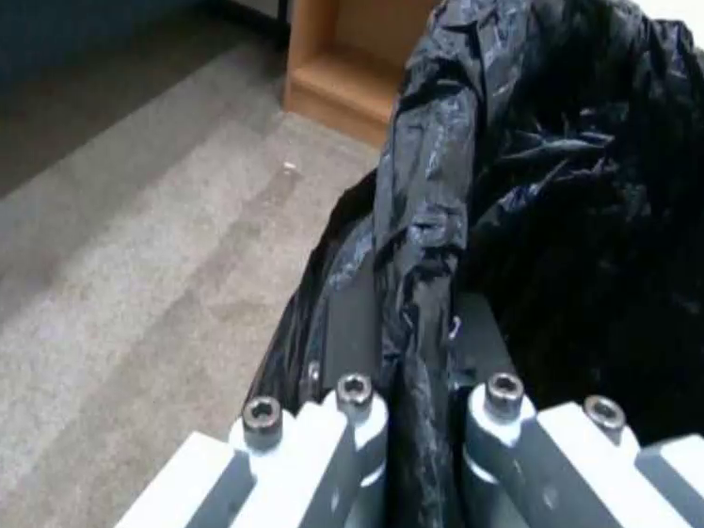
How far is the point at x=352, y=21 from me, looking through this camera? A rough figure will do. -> Approximately 126cm.
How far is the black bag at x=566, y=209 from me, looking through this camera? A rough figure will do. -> Approximately 18cm.
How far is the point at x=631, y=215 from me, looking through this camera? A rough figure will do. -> Approximately 18cm.
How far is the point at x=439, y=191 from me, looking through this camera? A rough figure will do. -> Approximately 11cm.
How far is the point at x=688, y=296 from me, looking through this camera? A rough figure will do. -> Approximately 19cm.
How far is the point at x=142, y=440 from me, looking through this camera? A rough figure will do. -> Approximately 49cm.
